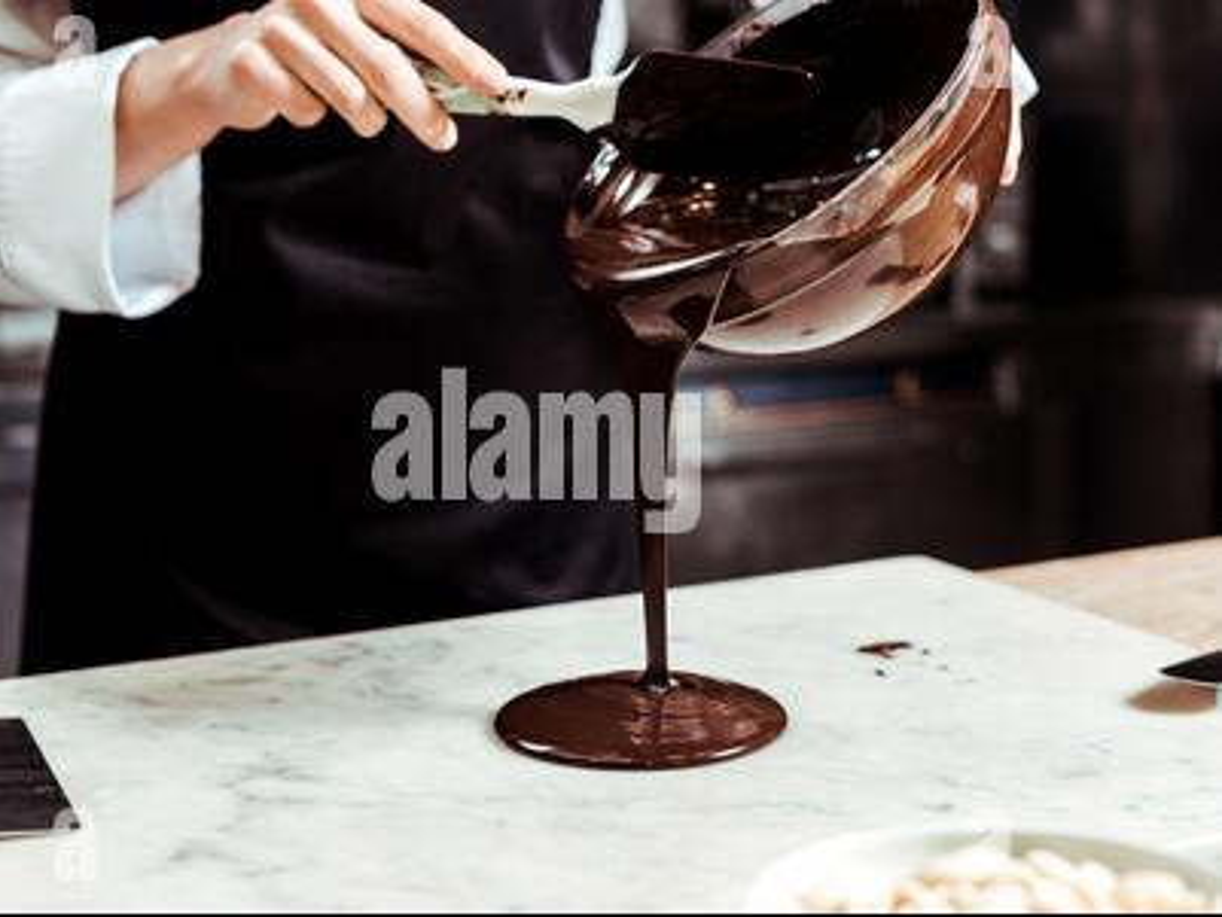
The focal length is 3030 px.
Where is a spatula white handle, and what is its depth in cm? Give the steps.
Location: (531, 99)
Edges: (428, 86), (617, 105)
Span in pixels = √((617 - 428)² + (105 - 86)²) = 190 px
Actual span ≈ 8.8 cm
Distance from the camera = focal length × actual span / span in pixels = 3030 × 8.8 / 190 = 140.3 cm
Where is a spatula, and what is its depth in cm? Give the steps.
Location: (662, 108)
Edges: (437, 99), (802, 114)
Span in pixels = √((802 - 437)² + (114 - 99)²) = 365 px
Actual span ≈ 17.0 cm
Distance from the camera = focal length × actual span / span in pixels = 3030 × 17.0 / 365 = 141.1 cm
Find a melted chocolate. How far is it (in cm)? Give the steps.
Location: (641, 723)
Edges: (498, 723), (787, 720)
Span in pixels = √((787 - 498)² + (723 - 720)²) = 289 px
Actual span ≈ 13.4 cm
Distance from the camera = focal length × actual span / span in pixels = 3030 × 13.4 / 289 = 140.5 cm
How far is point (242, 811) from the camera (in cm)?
131.4
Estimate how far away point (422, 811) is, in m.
1.312
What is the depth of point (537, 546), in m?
1.815
